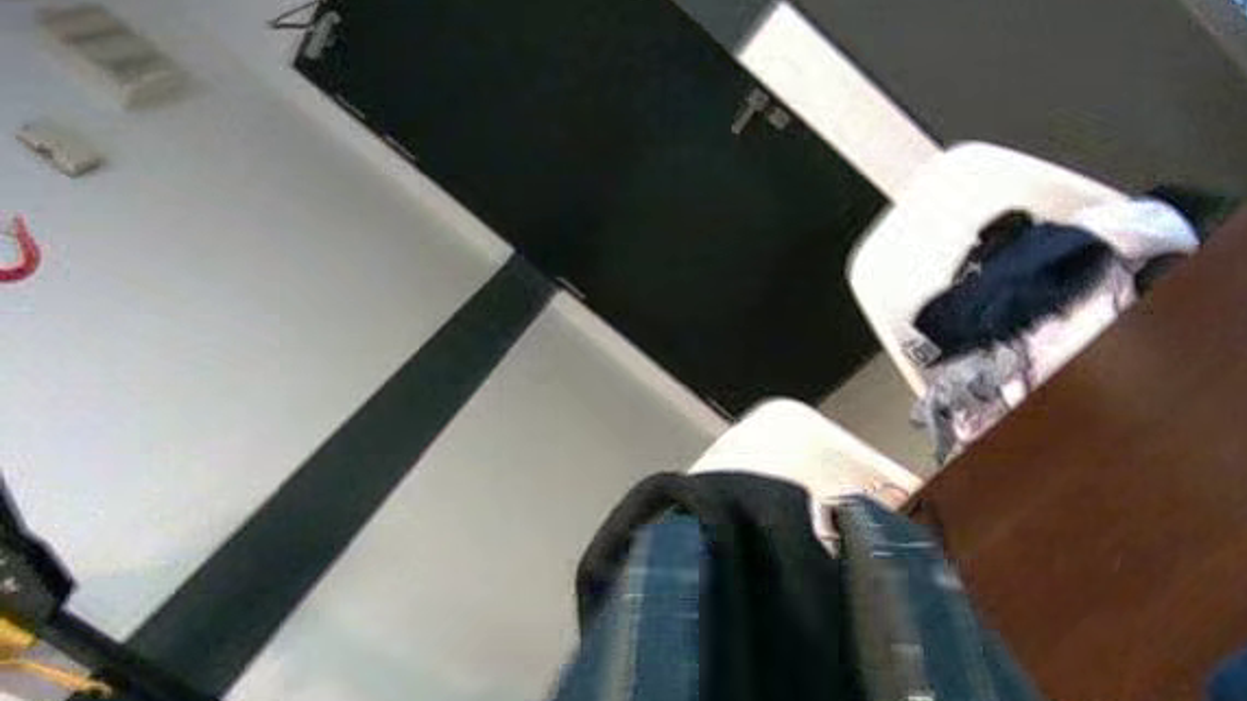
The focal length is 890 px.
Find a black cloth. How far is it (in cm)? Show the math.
Location: (1040, 271)
Edges: (942, 355), (1081, 229)
Span in pixels = sqrt((1081 - 942)^2 + (355 - 229)^2) = 188 px
Physical span: about 20.0 cm
Depth = focal length * physical span / span in pixels = 890 * 20.0 / 188 = 94.7 cm
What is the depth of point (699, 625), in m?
0.082
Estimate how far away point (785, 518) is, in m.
0.104
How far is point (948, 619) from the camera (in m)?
0.078
